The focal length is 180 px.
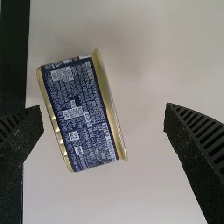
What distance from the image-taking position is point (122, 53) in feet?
0.66

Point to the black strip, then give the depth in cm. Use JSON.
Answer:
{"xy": [13, 70], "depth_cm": 18.3}

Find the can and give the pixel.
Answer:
(79, 114)

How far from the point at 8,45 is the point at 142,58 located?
0.14 metres

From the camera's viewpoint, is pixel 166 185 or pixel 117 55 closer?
pixel 117 55

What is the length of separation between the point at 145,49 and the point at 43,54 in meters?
0.11

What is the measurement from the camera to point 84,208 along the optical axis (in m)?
0.22

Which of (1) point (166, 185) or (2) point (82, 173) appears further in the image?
(1) point (166, 185)

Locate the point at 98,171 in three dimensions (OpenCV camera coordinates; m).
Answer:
(-0.016, 0.070, 0.216)

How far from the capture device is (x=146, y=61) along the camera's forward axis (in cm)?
20.4

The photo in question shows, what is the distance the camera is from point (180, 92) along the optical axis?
21.6 centimetres

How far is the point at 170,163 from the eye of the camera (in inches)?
9.11

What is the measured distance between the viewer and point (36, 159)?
201 mm

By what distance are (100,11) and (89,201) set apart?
0.714 ft

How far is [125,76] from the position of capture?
0.20 meters

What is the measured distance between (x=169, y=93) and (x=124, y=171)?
0.351 feet

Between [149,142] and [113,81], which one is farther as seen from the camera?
[149,142]

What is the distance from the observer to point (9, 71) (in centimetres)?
18.3

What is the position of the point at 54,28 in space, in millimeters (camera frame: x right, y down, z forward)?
(-59, -86, 188)
